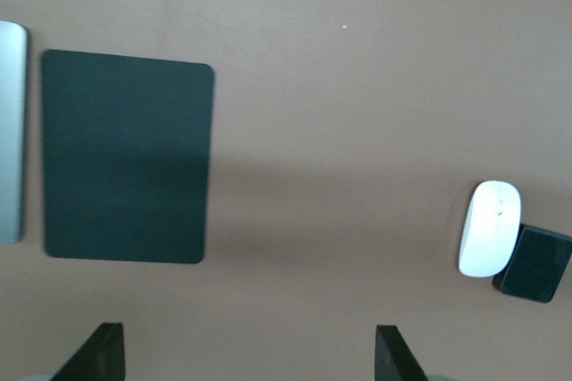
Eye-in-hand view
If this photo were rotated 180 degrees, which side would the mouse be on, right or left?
Left.
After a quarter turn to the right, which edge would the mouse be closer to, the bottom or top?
Bottom.
